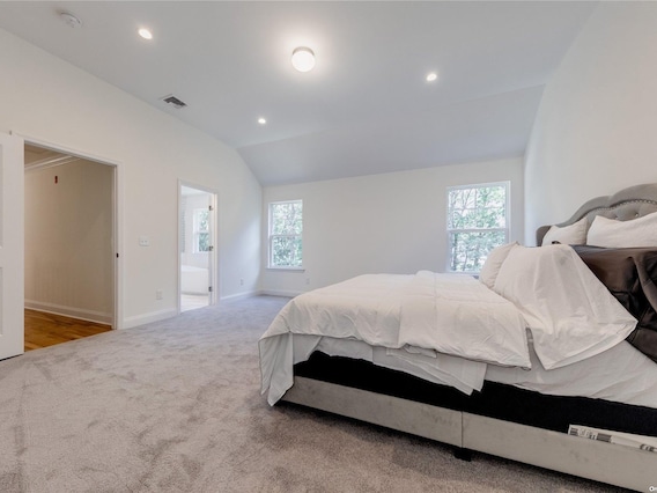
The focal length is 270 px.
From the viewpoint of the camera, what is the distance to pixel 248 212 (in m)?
5.40

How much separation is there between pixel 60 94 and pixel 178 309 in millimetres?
2847

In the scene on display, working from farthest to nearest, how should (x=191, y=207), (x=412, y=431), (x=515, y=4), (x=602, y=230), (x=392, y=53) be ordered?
1. (x=191, y=207)
2. (x=392, y=53)
3. (x=515, y=4)
4. (x=602, y=230)
5. (x=412, y=431)

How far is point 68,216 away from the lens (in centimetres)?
378

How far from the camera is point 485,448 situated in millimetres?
1222

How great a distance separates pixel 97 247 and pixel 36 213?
5.32 feet

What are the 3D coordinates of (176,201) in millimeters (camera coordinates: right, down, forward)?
(-2265, -660, 3858)

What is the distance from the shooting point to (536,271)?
51.9 inches

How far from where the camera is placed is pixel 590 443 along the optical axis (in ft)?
3.62

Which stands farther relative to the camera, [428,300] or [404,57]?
[404,57]

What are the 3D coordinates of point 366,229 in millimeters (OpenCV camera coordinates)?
(693, -318, 5062)

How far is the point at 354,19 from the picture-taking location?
7.17ft

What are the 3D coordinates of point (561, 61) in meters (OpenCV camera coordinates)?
(2.24, -1.78, 2.65)

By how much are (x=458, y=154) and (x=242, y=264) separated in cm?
430

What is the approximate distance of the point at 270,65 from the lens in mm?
2713

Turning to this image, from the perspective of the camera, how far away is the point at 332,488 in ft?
3.54

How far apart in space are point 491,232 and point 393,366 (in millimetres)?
3813

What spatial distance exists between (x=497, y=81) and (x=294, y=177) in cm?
357

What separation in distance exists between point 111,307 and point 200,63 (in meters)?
3.19

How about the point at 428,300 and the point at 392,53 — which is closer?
the point at 428,300

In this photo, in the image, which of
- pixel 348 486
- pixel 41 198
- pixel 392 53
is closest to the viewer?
pixel 348 486

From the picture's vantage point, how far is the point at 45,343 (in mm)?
2708

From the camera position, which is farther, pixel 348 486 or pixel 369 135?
pixel 369 135
